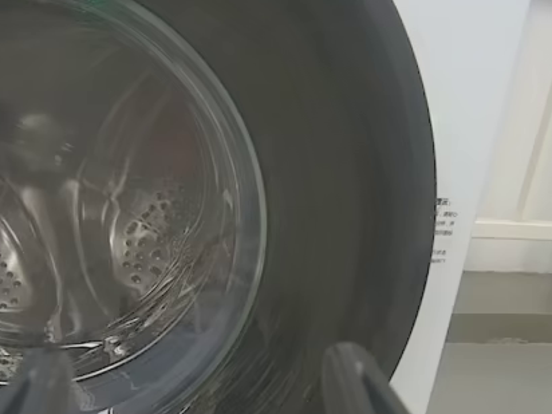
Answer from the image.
Prompt: how far away is the point at <369, 219> from the camera in this shot
Response: 16.1 inches

Prompt: What's the z-distance of the point at <524, 115> from the camera?
Response: 59.4 inches

Prompt: Which is further into the scene, the point at <170, 374> or the point at <535, 149>?
Response: the point at <535, 149>

Prompt: 30 inches: is the point at <148, 347> farther than that from the camera?
Response: nope

Prompt: how far away is the point at <524, 115> from the point at <148, 347>
Response: 49.6 inches

Prompt: what is distance of the point at <172, 158> to the camera
Response: 16.4 inches

Prompt: Report the depth value at the point at <298, 158>.
Response: 15.9 inches

